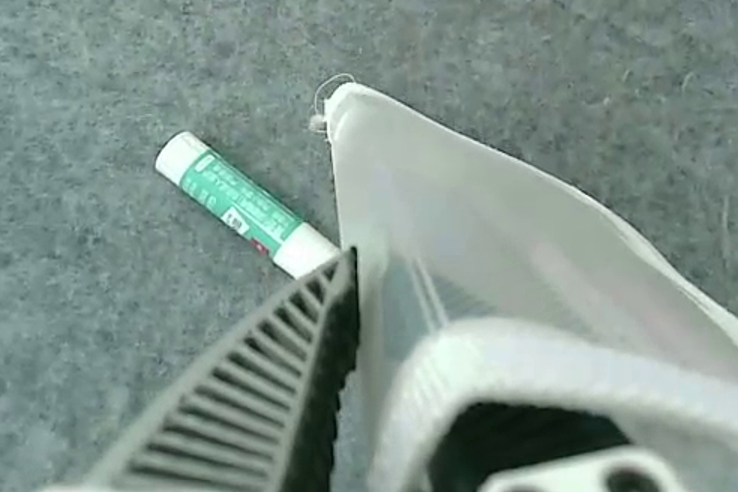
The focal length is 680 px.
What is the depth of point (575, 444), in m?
0.087
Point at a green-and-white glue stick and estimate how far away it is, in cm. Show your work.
Pixel: (240, 207)
Edges: (228, 225), (259, 187)
Size in pixels = sqrt((259 - 228)**2 + (225 - 187)**2) = 49 px
True size ~ 2.0 cm
Distance from the camera = focal length * true size / size in pixels = 680 * 2.0 / 49 = 27.8 cm
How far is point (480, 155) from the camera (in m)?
0.305
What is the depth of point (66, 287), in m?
0.272
